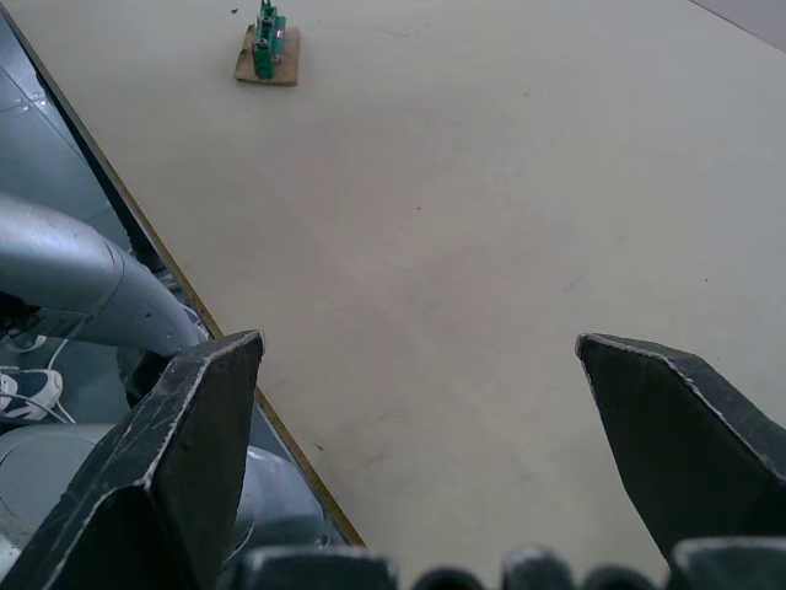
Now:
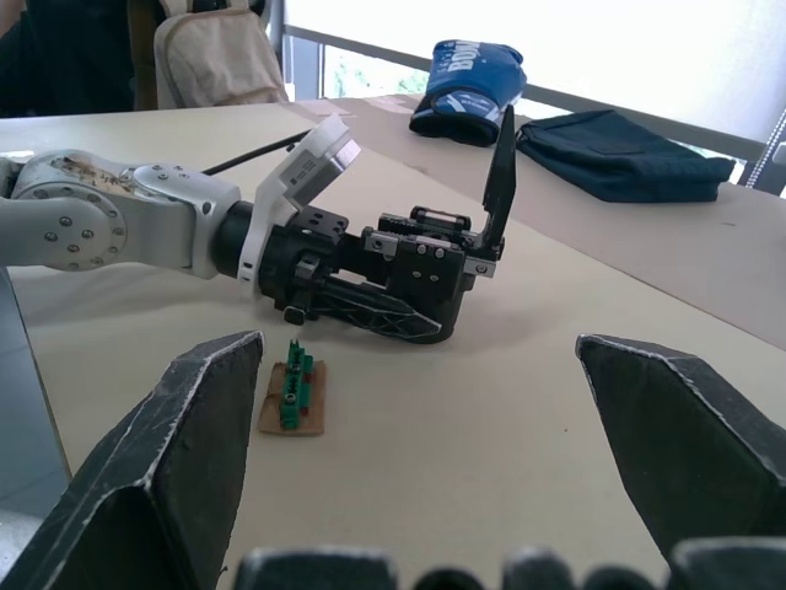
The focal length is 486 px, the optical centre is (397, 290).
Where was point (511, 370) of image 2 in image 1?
[484, 43]
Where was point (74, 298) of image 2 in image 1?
out of view
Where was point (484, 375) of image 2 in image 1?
[456, 45]
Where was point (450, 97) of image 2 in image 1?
out of view
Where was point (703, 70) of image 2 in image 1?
out of view
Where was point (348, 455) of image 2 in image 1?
[318, 97]
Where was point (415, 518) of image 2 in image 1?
[376, 141]
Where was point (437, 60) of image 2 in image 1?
out of view
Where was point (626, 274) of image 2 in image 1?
out of view
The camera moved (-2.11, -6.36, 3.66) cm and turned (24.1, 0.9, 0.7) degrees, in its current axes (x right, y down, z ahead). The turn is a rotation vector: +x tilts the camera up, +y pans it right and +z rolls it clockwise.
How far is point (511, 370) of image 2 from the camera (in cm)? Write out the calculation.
Match in image 1: (484, 43)
Lens distortion: small
Corrected for the turn = (484, 43) rotated by (-24.1, -0.9, -0.7) degrees = (466, 265)
Shift in y = 265 - 370 = -105 px
Pixels from centre = 265 - 290 = -25 px
Depth = (focal length × move down - pixels from centre × move ahead) / shift = (486 × (-6.36) - (-25) × 3.66) / (-105) = (-3090.96 - (-91.5)) / (-105) = -2999.46 / (-105) = 28.6 cm
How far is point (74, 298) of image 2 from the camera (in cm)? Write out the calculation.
Match in image 1: out of view, so can't triangulate
Depth ≈ 29.4 cm
